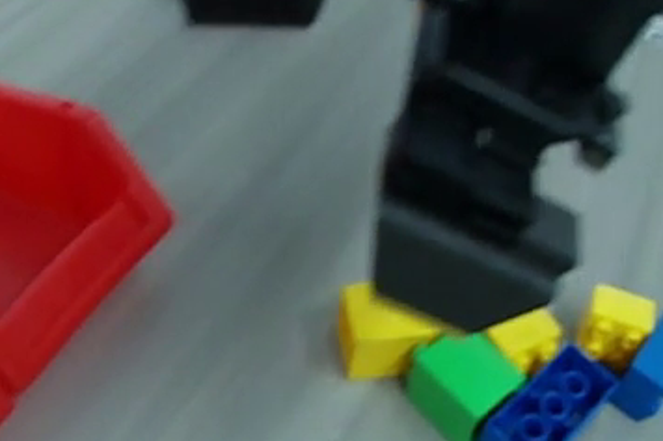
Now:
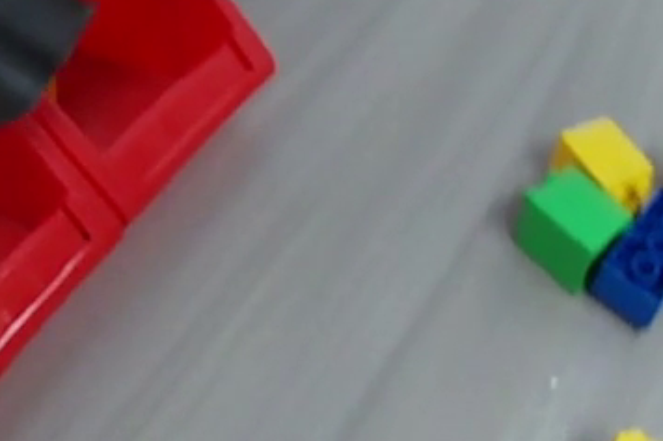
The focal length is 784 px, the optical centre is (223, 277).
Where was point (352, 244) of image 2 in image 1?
[245, 412]
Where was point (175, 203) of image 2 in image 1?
[71, 363]
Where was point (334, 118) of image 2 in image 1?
[234, 270]
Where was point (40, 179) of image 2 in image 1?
out of view
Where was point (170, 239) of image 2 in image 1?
[64, 402]
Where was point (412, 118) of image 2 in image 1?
[314, 269]
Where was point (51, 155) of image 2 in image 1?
out of view
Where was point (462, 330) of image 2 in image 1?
out of view
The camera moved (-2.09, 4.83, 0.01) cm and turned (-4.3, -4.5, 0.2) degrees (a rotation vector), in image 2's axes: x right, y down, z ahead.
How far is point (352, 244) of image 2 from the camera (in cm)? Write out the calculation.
Same point in image 1: (245, 412)
Lens distortion: small
With the camera's turn undone = (245, 412) rotated by (4.3, 4.5, -0.2) degrees = (307, 352)
Shift in y = 352 - 244 = 108 px
Pixels from centre = 352 - 277 = 75 px
Depth = (focal length × move down - pixels from centre × move ahead) / shift = (784 × 4.83 - 75 × 0.01) / 108 = (3786.72 - 0.75) / 108 = 3785.97 / 108 = 35.1 cm
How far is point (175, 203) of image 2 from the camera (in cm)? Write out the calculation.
Same point in image 1: (71, 363)
Lens distortion: small
With the camera's turn undone = (71, 363) rotated by (4.3, 4.5, -0.2) degrees = (135, 304)
Shift in y = 304 - 203 = 101 px
Pixels from centre = 304 - 277 = 27 px
Depth = (focal length × move down - pixels from centre × move ahead) / shift = (784 × 4.83 - 27 × 0.01) / 101 = (3786.72 - 0.27) / 101 = 3786.45 / 101 = 37.5 cm
